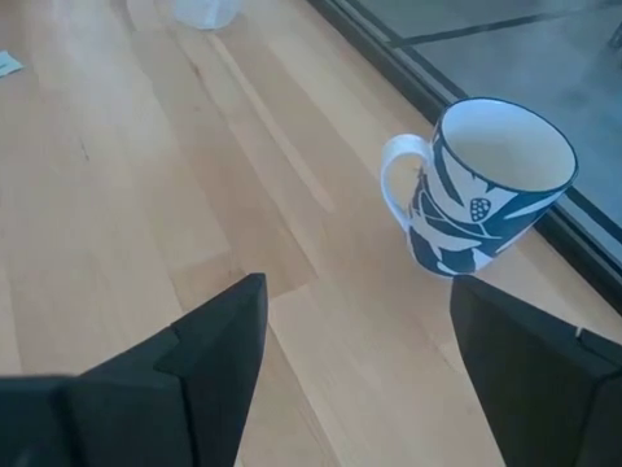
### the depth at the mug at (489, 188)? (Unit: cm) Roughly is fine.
23cm

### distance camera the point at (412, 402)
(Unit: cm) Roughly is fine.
26cm

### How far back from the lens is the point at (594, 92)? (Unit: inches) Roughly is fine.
93in

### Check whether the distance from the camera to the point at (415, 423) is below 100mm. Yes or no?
No

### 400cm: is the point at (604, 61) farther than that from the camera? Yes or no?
No

